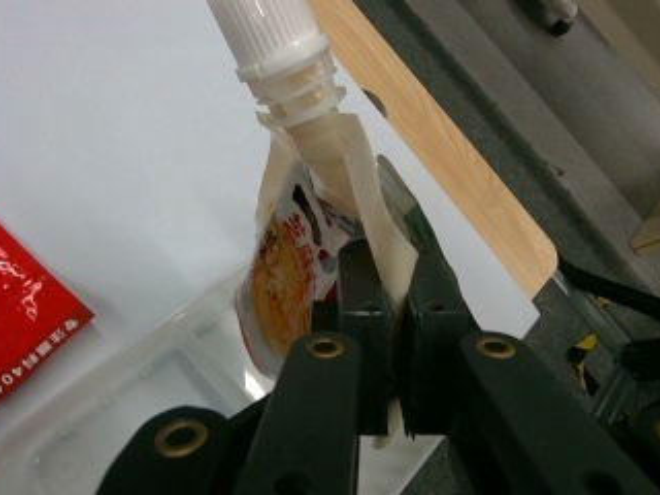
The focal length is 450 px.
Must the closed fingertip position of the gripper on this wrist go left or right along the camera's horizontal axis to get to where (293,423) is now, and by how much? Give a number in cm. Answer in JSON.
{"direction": "left", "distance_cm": 1.7}

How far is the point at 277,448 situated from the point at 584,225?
150.6cm

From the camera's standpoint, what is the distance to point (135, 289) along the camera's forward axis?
0.297 metres

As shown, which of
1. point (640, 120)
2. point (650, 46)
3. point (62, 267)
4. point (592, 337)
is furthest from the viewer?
point (640, 120)

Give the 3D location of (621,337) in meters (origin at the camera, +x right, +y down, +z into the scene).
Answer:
(0.817, 0.251, 1.222)

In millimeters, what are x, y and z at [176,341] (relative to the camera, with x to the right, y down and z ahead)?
(-100, 61, 295)

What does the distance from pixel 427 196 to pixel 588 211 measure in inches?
47.15

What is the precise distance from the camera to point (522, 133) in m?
1.374

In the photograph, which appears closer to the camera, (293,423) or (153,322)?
(293,423)

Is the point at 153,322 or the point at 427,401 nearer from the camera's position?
the point at 427,401

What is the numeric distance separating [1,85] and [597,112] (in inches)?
67.93

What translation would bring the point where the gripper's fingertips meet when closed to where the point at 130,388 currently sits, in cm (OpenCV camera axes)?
(-13.4, 8.0, 16.5)

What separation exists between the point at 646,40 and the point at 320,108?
4.446 feet

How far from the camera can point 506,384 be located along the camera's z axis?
0.061m

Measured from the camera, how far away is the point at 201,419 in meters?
0.058

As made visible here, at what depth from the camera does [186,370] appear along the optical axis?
0.291 meters

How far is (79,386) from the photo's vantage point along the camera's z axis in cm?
26.8

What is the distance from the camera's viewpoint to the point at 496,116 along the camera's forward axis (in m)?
1.361

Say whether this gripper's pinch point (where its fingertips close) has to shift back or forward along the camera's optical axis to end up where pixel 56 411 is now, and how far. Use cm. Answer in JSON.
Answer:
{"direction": "forward", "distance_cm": 14.8}

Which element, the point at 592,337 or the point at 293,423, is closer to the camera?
the point at 293,423

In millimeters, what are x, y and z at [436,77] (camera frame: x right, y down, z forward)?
(320, -512, 1335)

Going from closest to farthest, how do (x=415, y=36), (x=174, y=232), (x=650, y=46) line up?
1. (x=174, y=232)
2. (x=650, y=46)
3. (x=415, y=36)

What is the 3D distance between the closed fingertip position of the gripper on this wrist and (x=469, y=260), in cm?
30.6

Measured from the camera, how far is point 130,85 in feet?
1.128

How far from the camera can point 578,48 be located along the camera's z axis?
1619 mm

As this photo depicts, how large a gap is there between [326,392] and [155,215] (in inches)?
11.34
